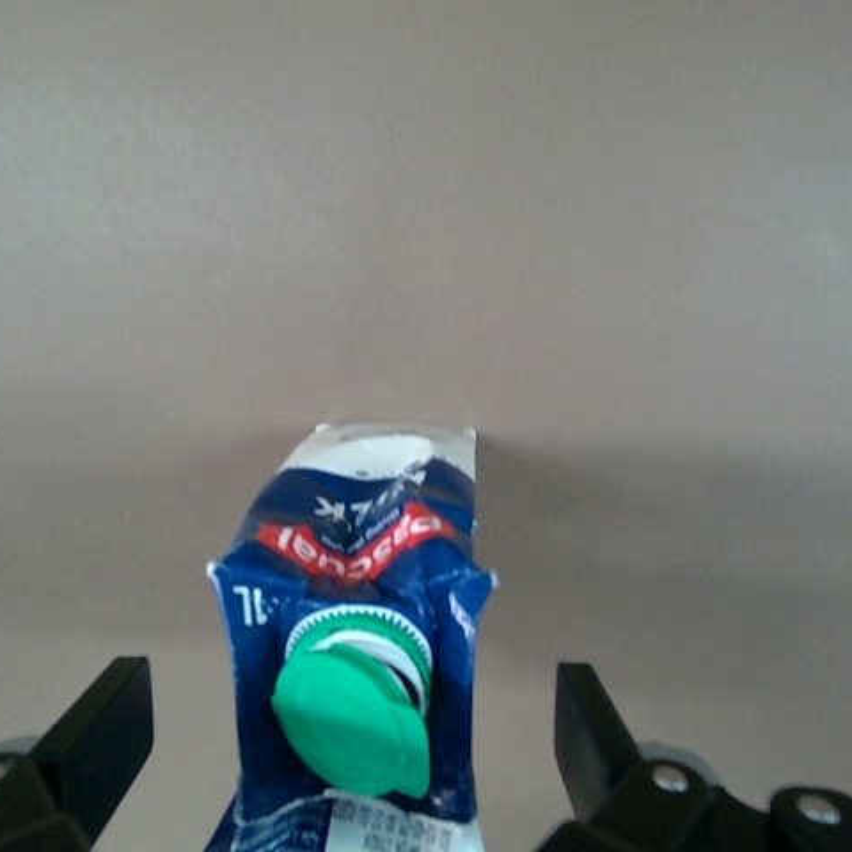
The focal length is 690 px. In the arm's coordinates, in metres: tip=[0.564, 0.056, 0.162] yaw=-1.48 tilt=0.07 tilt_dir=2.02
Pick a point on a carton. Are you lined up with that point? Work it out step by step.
Carton: at (357, 568)
Spot straight below the gripper: (360, 678)
Error right in the picture ≈ -0.001 m
Error up in the picture ≈ 0.027 m
Picture right, in the arm's axes = (cos(yaw), sin(yaw)) = (cos(-1.48), sin(-1.48)) = (0.091, -0.996)
Picture up, in the arm's axes = (-sin(yaw), cos(yaw)) = (0.996, 0.091)
Move = error right × picture right + error up × picture up = -0.001 × (0.091, -0.996) + 0.027 × (0.996, 0.091) = (0.027, 0.003) m
New position = tip + move = (0.564, 0.056) + (0.027, 0.003) = (0.591, 0.059) m
Distance to move = √(0.027² + 0.003²) = 0.027 m
Lined up (within 0.02 m)? 0.027 ≥ 0.02, so no
